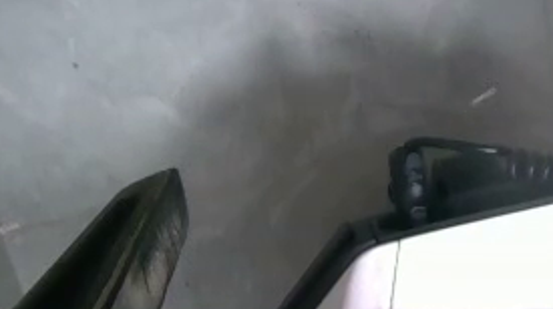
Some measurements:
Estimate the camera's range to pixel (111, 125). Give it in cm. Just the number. 64.0
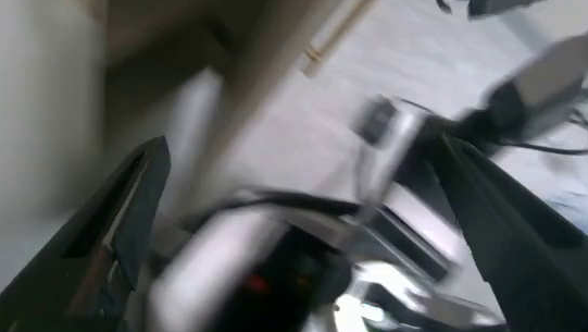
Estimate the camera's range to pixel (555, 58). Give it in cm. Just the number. 43.8
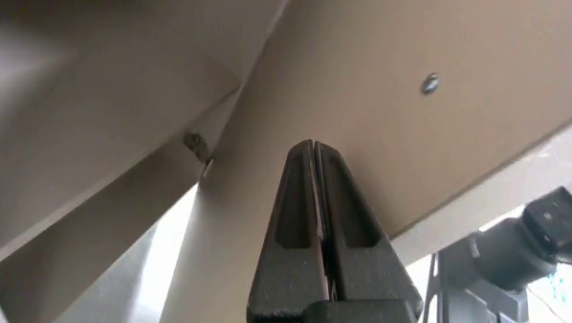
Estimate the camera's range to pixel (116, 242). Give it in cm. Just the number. 46.8
